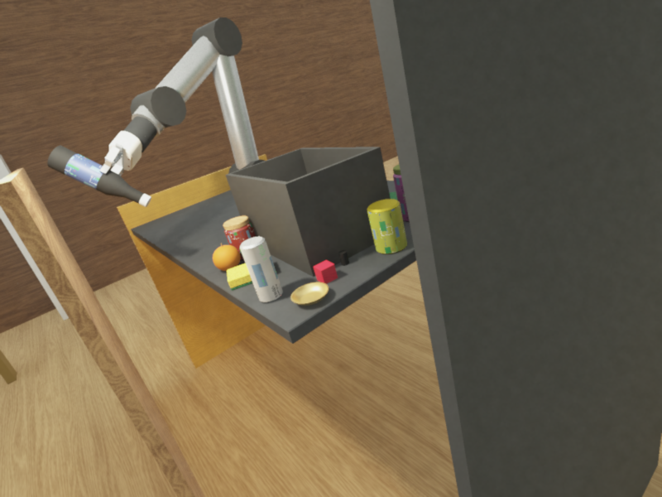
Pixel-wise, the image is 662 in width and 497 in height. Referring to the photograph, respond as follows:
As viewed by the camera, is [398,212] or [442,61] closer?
[442,61]

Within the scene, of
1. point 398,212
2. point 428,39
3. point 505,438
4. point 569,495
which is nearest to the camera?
point 428,39

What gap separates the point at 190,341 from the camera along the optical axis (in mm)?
2064

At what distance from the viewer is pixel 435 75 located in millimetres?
282

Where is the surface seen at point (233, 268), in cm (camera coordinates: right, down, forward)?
(-24.2, 5.1, 97.0)

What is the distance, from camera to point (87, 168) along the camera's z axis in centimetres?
93.8

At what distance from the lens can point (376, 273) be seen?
32.36 inches

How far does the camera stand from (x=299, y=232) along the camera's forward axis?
83.9cm

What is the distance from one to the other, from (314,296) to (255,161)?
66.8 cm

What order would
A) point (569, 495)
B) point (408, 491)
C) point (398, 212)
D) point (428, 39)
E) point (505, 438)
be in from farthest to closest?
point (408, 491)
point (398, 212)
point (569, 495)
point (505, 438)
point (428, 39)

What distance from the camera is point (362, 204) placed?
91.6 centimetres

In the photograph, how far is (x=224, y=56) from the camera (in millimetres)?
1198

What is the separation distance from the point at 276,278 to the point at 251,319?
152.9 cm

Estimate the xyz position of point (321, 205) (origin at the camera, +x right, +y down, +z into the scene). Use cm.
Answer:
(-2.1, -9.5, 85.4)

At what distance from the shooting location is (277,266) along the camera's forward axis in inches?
38.83

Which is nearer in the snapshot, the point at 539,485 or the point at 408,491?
the point at 539,485

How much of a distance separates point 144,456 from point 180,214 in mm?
1044

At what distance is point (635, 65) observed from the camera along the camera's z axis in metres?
0.506

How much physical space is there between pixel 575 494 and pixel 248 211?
3.037 feet

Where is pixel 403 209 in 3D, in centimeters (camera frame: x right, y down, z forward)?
(19.0, -10.1, 102.3)

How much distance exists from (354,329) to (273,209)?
4.270 ft

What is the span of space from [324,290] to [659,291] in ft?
2.209

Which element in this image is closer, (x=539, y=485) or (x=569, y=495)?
(x=539, y=485)
